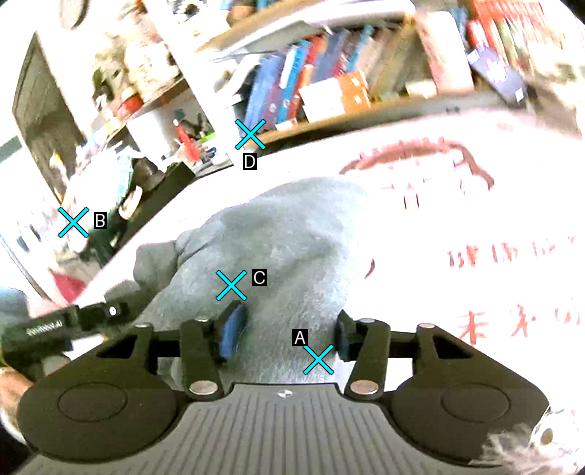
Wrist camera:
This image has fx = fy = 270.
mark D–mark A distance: 28.0 in
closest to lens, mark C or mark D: mark C
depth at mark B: 25.5 in
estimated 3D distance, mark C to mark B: 31.7 in
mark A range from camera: 3.9 in
